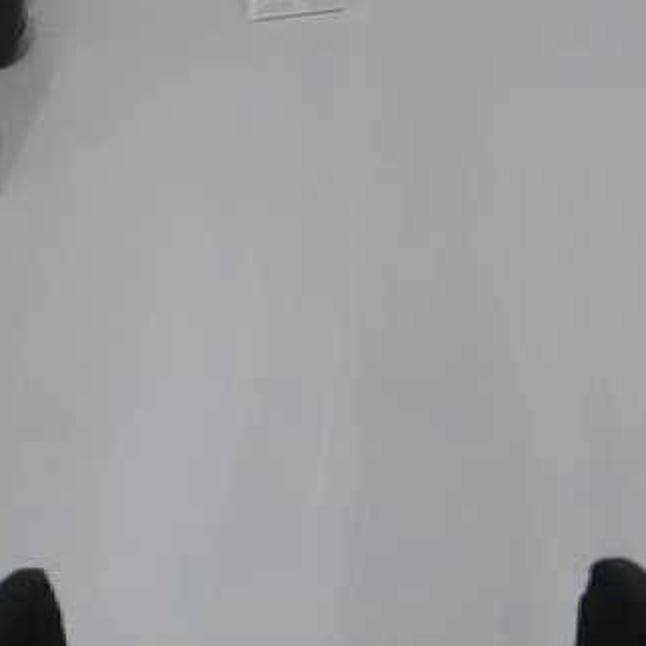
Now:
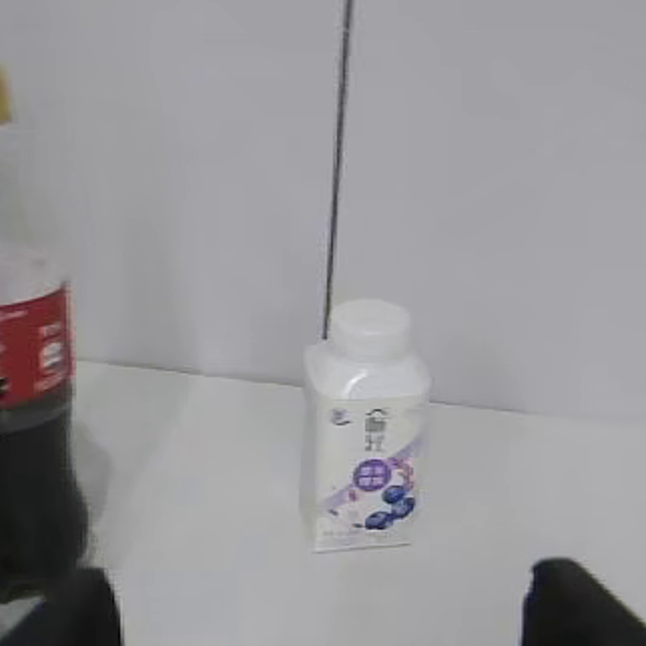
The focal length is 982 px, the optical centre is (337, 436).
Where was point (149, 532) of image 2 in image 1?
[83, 19]
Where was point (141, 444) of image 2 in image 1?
out of view
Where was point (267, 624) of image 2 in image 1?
[207, 83]
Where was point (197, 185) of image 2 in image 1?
out of view
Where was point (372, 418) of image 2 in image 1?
out of view
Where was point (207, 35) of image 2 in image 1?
out of view
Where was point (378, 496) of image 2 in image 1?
out of view
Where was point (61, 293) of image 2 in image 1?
out of view
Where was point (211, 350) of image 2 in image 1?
out of view
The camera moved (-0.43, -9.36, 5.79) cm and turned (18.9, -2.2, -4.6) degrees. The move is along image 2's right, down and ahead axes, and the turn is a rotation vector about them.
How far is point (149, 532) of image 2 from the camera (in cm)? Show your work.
In image 1: (83, 19)
Lens distortion: small
Corrected for the turn = (83, 19) rotated by (-18.9, 2.2, 4.6) degrees = (160, 352)
Disparity in y = 352 − 532 = -180 px
Pixels from centre = 352 − 436 = -84 px
Depth = (focal length × move down − pixels from centre × move ahead) ÷ disparity = (982 × (-9.36) − (-84) × 5.79) ÷ (-180) = (-9191.52 − (-486.36)) ÷ (-180) = -8705.16 ÷ (-180) = 48.4 cm
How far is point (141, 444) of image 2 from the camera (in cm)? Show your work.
In image 1: out of view, so can't triangulate
Depth by eye ≈ 55.7 cm
